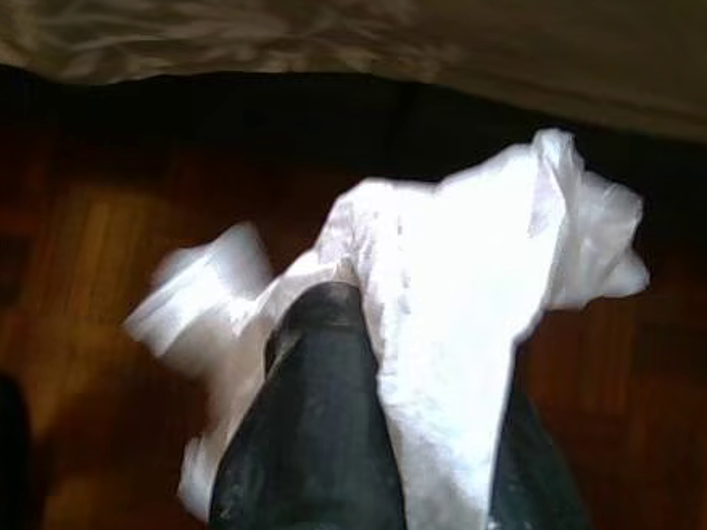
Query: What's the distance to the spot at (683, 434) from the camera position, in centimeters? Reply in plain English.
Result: The depth of the spot at (683, 434) is 75.4 centimeters.
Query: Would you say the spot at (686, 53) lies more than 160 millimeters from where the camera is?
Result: Yes.
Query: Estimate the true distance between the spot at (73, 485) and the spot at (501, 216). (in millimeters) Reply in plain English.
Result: A straight line from the spot at (73, 485) to the spot at (501, 216) would be 664 millimeters long.
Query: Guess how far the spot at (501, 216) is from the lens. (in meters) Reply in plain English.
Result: The camera is separated from the spot at (501, 216) by 0.085 meters.
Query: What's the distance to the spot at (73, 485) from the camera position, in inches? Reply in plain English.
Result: In this image, the depth of the spot at (73, 485) is roughly 25.0 inches.
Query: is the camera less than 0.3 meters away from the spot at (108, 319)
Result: No.
